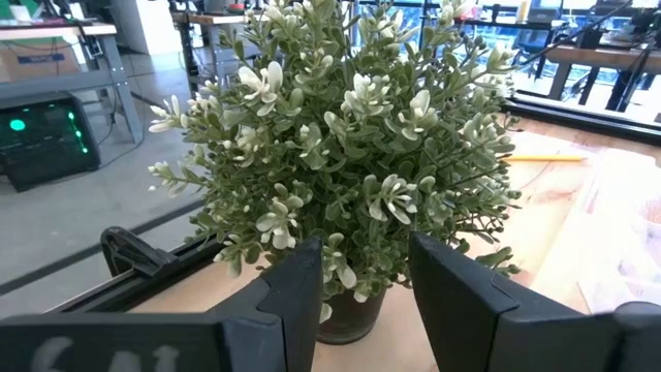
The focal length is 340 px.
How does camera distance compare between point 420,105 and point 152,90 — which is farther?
point 152,90

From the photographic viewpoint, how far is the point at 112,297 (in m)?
0.264

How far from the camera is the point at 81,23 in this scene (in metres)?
1.945

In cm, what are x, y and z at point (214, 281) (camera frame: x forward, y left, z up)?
(29.7, 10.7, -8.2)

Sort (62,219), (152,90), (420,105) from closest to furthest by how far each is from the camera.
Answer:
(420,105), (62,219), (152,90)

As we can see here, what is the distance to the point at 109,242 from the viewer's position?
0.297m

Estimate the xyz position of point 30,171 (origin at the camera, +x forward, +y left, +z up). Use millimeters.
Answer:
(1934, 1774, 107)

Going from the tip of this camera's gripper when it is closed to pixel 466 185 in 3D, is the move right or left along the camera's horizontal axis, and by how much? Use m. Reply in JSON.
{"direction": "right", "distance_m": 0.049}

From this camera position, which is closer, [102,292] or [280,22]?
[280,22]

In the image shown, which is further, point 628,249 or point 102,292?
point 628,249

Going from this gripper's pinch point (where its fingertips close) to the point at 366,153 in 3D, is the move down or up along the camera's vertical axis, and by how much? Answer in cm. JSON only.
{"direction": "up", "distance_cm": 3.4}

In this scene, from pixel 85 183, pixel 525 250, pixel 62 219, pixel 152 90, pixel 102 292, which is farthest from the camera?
pixel 152 90

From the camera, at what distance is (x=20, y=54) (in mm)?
1989

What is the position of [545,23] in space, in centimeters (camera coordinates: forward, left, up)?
(333.9, -213.9, 167.6)

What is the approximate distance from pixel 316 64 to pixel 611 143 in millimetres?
654

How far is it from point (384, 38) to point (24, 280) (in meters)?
1.783

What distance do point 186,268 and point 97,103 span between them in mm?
2911

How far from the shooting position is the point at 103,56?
7.140ft

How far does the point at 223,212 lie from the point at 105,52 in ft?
8.638

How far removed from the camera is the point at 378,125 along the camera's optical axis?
0.469 ft

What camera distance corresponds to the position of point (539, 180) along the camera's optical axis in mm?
454

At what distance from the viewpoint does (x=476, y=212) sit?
0.554ft

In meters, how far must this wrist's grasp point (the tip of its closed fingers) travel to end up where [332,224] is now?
0.037

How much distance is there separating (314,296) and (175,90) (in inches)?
143.92

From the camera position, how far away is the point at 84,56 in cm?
222.0

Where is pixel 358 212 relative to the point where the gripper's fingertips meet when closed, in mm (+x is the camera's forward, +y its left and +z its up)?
(40, -1, 9)

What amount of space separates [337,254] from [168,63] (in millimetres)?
4634
